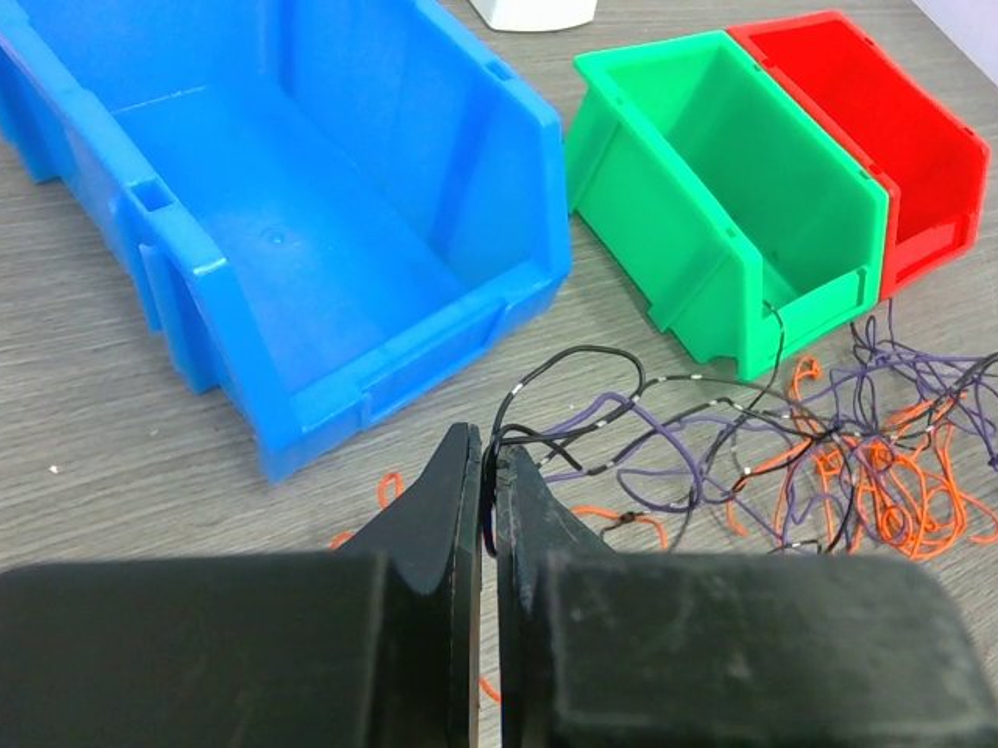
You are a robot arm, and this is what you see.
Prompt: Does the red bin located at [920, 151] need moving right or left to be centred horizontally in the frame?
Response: left

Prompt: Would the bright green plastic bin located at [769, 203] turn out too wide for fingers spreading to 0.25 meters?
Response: no

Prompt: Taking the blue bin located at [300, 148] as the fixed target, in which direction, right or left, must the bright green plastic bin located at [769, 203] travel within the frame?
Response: left

